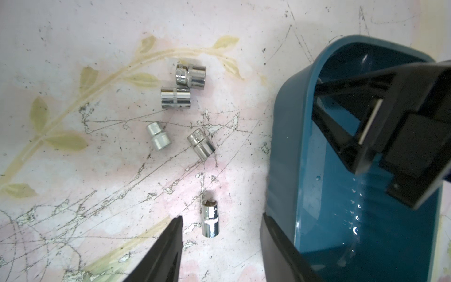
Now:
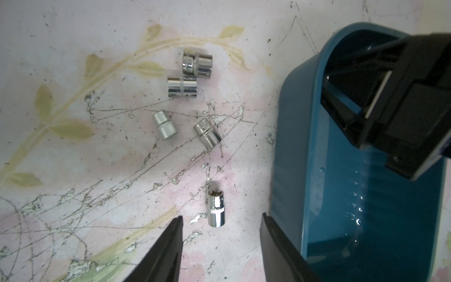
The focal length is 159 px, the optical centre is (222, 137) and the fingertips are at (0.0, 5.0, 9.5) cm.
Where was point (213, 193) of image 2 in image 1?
[207, 203]
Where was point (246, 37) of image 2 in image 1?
[241, 46]
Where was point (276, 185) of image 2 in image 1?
[270, 194]
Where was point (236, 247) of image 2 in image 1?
[230, 257]
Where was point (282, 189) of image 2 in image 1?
[276, 199]
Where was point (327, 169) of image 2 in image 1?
[324, 177]
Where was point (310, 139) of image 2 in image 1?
[302, 152]
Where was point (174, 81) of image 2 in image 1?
[167, 93]
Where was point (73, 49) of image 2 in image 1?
[68, 62]
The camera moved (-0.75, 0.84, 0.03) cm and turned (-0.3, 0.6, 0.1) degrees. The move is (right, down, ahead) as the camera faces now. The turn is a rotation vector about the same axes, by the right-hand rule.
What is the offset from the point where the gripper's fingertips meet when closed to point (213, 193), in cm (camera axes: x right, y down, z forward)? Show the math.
In image 1: (207, 203)
Lens distortion: small
With the camera's turn undone = (207, 203) rotated by (0.3, -0.6, -0.1) degrees = (205, 202)
Parallax in y = 202 − 193 = 9 px, too small to triangulate
Depth ≈ 15.8 cm
Right of the camera ≈ -0.9 cm
Down from the camera ≈ 5.3 cm
From the fingertips = (right, down, depth) − fingertips = (-0.9, 5.3, 15.8) − (0.0, 5.0, 9.5) = (-0.9, 0.3, 6.3) cm
If I closed now, would that point be between the fingertips? no
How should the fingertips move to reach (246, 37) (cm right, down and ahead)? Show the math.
In image 1: (241, 46)
Lens distortion: small
With the camera's turn undone = (241, 46) rotated by (0.3, -0.6, -0.1) degrees = (239, 45)
Parallax in y = 45 − 37 = 8 px, too small to triangulate
Depth ≈ 16.6 cm
Right of the camera ≈ 2.5 cm
Down from the camera ≈ -9.8 cm
From the fingertips = (right, down, depth) − fingertips = (2.5, -9.8, 16.6) − (0.0, 5.0, 9.5) = (2.5, -14.8, 7.1) cm
If I closed now, would that point be between the fingertips? no
